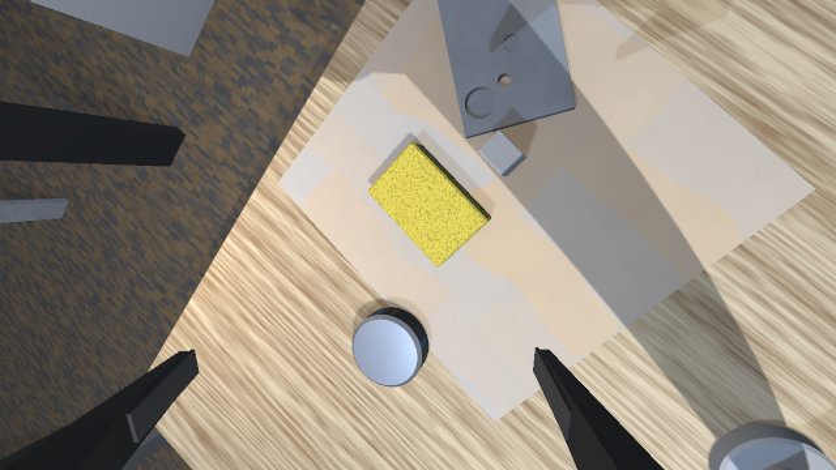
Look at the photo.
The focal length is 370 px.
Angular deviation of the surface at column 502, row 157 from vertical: 90°
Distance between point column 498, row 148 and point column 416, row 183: 9.4 cm
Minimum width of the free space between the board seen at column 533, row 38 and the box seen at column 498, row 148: 0.9 cm
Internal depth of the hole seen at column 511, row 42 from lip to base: 0.4 cm
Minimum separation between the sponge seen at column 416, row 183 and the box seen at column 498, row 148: 4.0 cm
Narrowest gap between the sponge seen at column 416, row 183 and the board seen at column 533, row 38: 3.8 cm
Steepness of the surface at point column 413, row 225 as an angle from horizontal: 0°
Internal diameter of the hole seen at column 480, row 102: 3.1 cm
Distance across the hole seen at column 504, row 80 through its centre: 1.3 cm
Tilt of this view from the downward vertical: 20°
